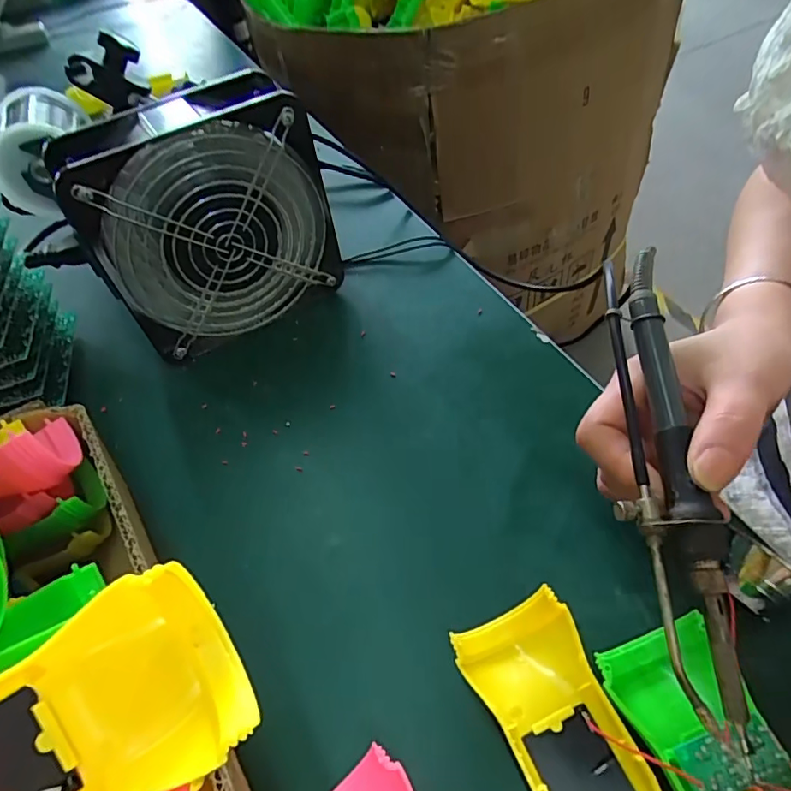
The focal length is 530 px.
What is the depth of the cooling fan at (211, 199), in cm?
35.6
